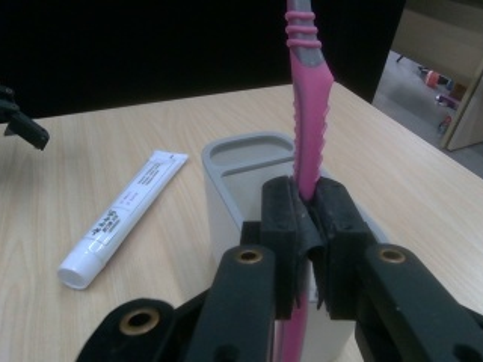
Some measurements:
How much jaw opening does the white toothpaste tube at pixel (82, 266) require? 27 mm
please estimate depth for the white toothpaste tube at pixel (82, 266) 258 mm
